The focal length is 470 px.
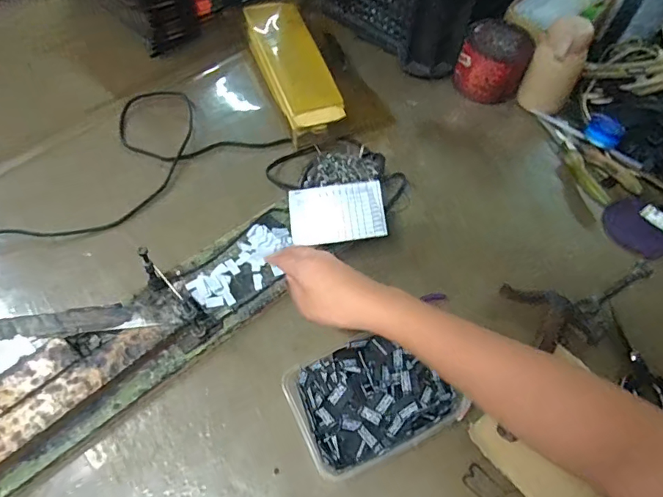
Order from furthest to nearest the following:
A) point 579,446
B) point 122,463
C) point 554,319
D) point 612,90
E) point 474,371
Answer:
point 612,90, point 554,319, point 122,463, point 474,371, point 579,446

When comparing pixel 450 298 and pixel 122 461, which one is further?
pixel 450 298

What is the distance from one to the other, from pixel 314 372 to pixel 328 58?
1.695 feet

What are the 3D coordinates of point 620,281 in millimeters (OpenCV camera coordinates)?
(366, 41, 597)

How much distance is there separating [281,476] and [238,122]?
1.593 feet

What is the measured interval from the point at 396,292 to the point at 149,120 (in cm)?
50.2

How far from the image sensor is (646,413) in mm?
298

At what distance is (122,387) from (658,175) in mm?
765

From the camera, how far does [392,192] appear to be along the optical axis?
0.657 metres

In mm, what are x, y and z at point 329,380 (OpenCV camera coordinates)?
(-2, 136, 487)

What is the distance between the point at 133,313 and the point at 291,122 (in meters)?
0.354

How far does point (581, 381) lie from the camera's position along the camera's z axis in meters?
0.322

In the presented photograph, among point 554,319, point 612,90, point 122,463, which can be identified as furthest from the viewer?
point 612,90

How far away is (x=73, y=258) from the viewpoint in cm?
58.2

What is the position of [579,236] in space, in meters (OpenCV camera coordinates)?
(0.344, -0.017, 0.653)

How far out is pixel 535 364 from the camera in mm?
342

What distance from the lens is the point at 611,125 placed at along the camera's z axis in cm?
71.5

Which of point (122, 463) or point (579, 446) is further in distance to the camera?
point (122, 463)

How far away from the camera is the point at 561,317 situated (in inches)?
22.22

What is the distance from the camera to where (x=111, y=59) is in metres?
0.787

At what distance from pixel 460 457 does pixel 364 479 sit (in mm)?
103

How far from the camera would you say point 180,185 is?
2.119 ft

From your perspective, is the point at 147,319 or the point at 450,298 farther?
the point at 450,298
